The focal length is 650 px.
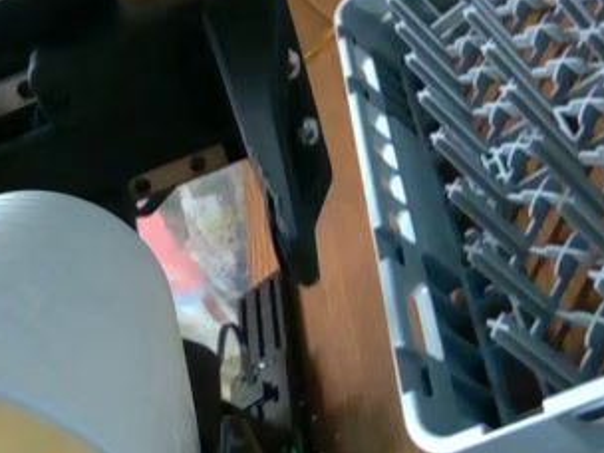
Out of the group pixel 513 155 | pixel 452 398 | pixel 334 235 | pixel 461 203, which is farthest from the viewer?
pixel 334 235

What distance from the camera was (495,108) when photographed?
1.781 ft

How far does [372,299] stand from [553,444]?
25.0cm

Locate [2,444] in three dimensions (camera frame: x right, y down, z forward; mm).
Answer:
(-59, 43, 119)

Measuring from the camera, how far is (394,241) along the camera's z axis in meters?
0.443

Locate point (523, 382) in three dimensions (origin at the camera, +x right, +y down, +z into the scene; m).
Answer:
(0.133, 0.096, 0.420)

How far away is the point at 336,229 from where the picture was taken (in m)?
0.632

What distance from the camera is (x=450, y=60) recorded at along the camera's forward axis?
60.6 cm

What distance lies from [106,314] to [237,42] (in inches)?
3.41

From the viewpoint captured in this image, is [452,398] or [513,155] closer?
[452,398]

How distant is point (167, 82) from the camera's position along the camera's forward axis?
6.97 inches

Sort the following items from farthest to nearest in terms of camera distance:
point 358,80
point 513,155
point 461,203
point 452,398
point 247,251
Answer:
point 247,251 > point 358,80 > point 513,155 > point 461,203 > point 452,398

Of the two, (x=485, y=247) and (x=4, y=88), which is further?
(x=485, y=247)

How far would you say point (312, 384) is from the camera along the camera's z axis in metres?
0.547

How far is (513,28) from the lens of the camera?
585mm

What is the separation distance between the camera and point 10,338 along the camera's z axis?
6.9cm

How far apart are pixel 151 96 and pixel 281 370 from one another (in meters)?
0.398

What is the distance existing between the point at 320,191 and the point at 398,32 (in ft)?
1.555

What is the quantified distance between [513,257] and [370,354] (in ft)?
0.427

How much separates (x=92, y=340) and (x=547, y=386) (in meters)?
0.374

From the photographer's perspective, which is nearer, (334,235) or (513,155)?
(513,155)

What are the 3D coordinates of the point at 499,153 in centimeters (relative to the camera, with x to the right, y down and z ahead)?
(14.6, -5.5, 52.1)

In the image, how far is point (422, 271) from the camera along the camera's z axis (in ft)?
1.474
